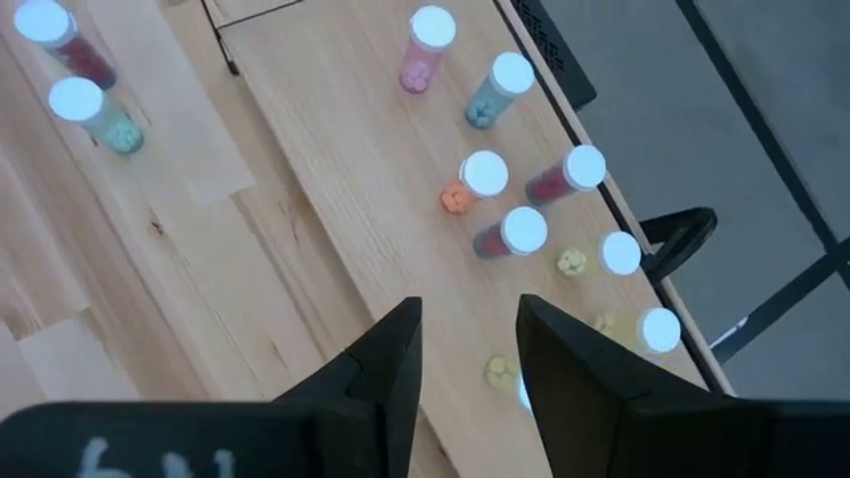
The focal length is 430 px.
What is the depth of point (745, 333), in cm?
142.3
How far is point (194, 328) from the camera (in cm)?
29.5
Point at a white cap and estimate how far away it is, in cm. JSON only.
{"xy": [523, 226], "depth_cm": 24.4}
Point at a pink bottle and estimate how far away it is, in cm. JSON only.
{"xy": [432, 21], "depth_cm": 24.9}
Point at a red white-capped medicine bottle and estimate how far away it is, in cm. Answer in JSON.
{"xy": [574, 177], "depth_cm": 25.8}
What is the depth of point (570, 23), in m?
1.45
